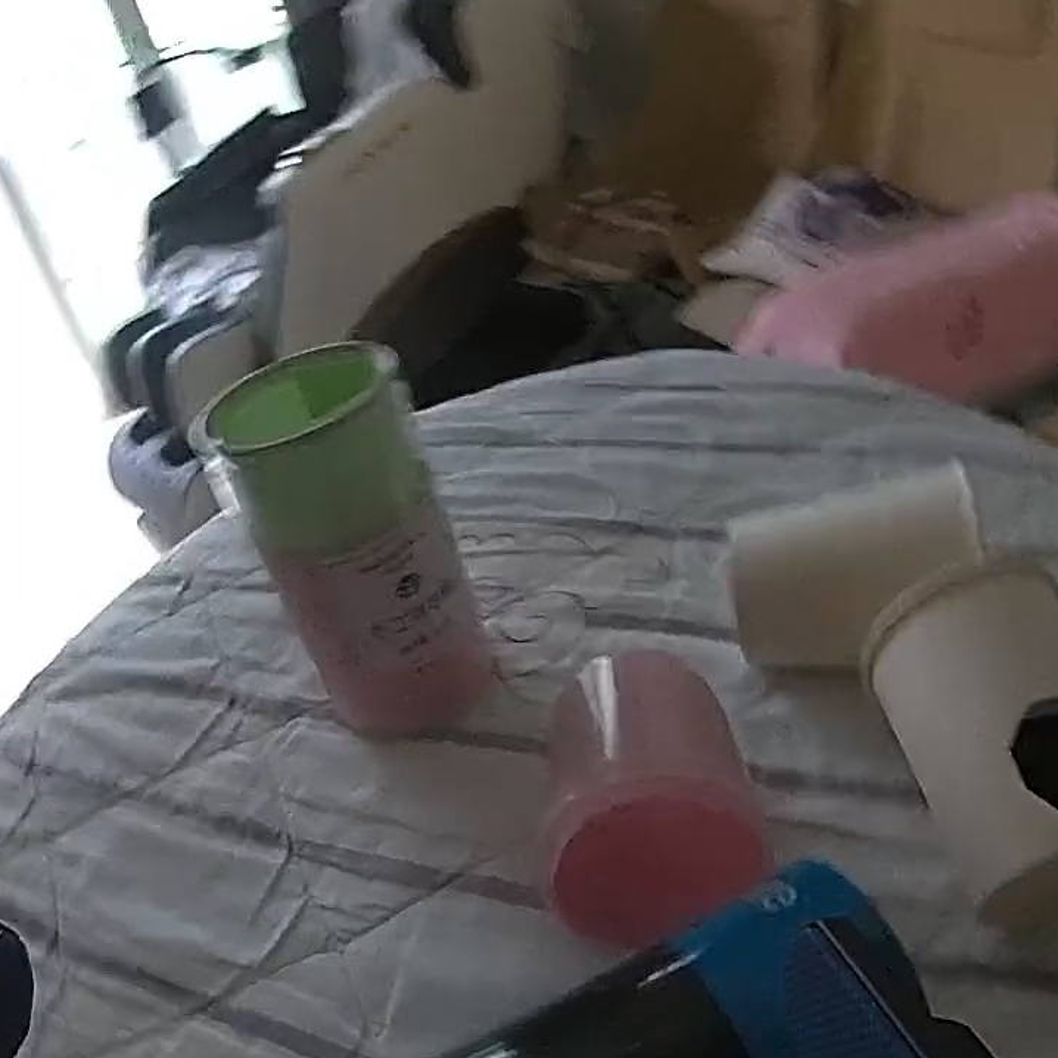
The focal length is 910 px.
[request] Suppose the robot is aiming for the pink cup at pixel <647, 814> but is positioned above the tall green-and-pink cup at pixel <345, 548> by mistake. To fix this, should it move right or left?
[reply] right
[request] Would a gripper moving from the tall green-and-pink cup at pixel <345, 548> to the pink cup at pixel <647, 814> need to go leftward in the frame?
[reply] no
